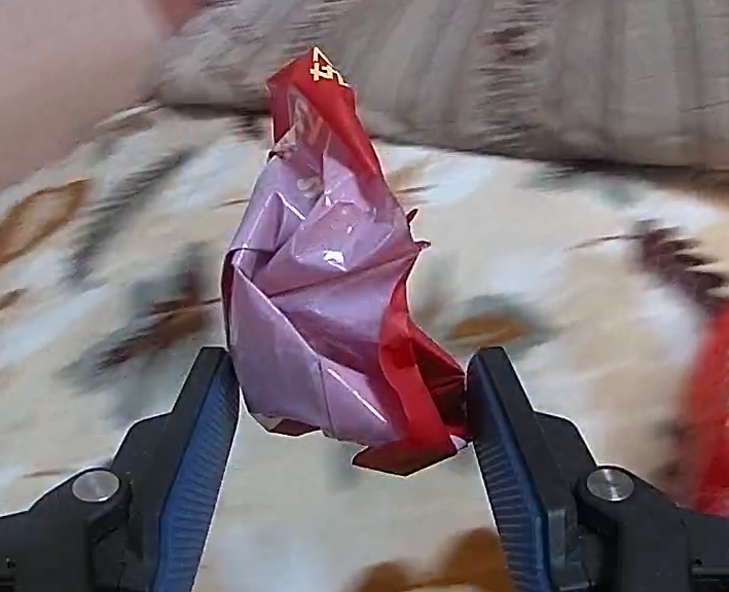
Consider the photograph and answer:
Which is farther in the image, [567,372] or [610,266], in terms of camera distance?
[610,266]

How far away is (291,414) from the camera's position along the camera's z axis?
0.104 metres

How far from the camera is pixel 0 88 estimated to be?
639mm

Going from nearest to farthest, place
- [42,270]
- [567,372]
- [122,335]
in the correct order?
1. [567,372]
2. [122,335]
3. [42,270]

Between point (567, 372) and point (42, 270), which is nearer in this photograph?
point (567, 372)

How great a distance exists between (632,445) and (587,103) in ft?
0.980

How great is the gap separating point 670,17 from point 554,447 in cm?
48.0

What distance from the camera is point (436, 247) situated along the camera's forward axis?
0.445 m

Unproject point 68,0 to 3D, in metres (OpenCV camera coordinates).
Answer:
(-0.402, -0.385, 0.716)

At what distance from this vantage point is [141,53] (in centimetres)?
75.9

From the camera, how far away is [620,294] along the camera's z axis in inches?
14.81

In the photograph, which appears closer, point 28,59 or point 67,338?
point 67,338

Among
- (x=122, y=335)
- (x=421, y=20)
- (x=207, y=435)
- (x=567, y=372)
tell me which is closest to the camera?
(x=207, y=435)

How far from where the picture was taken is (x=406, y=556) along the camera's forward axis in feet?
0.876

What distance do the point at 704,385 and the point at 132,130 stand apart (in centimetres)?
67.3

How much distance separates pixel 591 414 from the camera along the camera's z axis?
1.038 feet

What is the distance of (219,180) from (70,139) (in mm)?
299

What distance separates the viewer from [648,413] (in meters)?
0.315

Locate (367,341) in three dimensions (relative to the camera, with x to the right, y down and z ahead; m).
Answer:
(0.000, 0.007, 0.101)

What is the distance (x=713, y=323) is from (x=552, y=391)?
124mm

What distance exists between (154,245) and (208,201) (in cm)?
6.2

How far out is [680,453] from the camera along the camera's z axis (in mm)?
302

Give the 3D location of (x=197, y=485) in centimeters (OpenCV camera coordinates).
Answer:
(-2.5, 2.9, 9.1)
